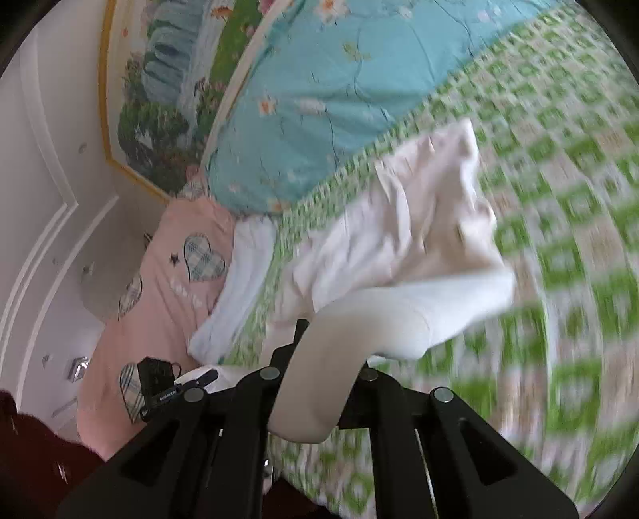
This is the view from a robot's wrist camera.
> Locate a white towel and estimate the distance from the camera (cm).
<240, 286>, 86.8cm
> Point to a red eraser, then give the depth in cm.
not in this picture
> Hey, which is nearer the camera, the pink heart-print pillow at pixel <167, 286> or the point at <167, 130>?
pink heart-print pillow at pixel <167, 286>
